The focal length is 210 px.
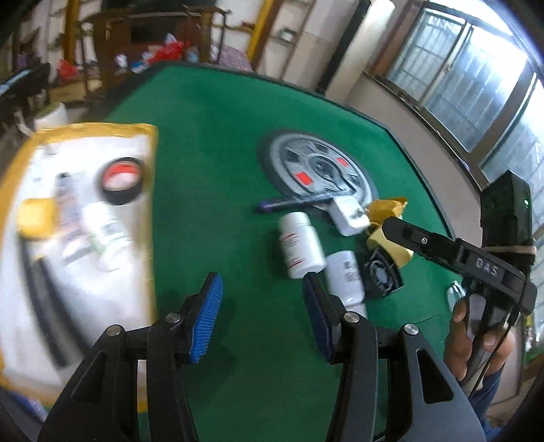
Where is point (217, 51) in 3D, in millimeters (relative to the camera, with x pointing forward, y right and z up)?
(1120, -318, 1258)

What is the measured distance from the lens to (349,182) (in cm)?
32.1

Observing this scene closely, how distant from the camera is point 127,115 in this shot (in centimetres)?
26.6

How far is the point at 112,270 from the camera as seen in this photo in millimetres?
143

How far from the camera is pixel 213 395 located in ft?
0.392

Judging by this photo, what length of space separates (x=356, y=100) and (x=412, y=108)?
0.660 meters

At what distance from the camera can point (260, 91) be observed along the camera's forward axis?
0.450 m

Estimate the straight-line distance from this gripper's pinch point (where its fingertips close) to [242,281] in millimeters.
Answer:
58

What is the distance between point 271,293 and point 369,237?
5.78 inches

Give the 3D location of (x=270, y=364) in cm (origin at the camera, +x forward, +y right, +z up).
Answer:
(14.7, 0.7, -11.7)

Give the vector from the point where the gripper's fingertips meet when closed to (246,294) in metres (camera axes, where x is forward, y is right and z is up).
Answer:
(0.046, -0.013, -0.028)

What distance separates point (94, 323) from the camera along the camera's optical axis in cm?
11.4

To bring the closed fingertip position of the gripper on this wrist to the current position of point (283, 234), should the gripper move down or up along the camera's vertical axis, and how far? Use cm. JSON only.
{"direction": "up", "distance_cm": 2.4}

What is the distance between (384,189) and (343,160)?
0.102m

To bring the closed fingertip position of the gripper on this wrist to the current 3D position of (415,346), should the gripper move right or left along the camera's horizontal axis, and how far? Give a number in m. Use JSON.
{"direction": "right", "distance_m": 0.056}

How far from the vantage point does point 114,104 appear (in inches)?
10.84

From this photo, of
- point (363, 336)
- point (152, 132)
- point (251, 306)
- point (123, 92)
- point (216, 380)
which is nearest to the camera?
point (363, 336)

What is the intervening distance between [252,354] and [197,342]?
10.3 centimetres

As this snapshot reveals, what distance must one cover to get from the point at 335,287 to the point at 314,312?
10.8 centimetres

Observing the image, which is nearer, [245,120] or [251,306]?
[251,306]

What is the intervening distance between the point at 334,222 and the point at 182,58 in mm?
1347

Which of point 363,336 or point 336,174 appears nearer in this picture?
point 363,336

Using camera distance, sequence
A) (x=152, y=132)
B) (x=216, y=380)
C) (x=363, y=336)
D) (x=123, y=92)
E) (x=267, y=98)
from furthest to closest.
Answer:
(x=267, y=98)
(x=123, y=92)
(x=152, y=132)
(x=216, y=380)
(x=363, y=336)

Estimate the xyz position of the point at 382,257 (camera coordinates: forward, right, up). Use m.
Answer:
(0.216, 0.143, -0.039)

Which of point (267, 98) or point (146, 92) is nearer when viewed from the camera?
point (146, 92)

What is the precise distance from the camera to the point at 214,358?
0.453 feet

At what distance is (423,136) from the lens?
1002 millimetres
